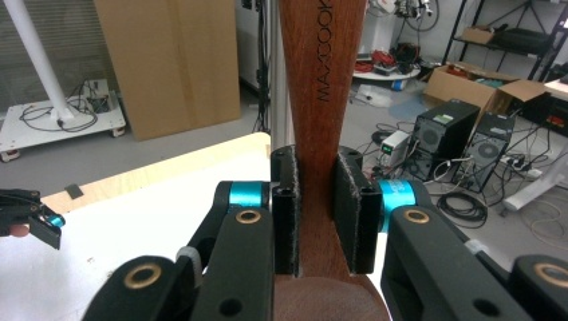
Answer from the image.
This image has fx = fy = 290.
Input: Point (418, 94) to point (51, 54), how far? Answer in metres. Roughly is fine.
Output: Approximately 3.00 metres.
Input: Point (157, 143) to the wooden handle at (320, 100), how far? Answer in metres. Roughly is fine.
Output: Approximately 1.98 metres.
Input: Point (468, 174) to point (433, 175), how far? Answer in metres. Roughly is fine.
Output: Approximately 0.17 metres.
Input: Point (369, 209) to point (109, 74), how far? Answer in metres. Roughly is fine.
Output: Approximately 2.73 metres.
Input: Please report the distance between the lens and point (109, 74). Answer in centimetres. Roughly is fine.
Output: Looks like 230 centimetres.
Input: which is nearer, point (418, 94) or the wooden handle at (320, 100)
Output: The wooden handle at (320, 100) is closest.
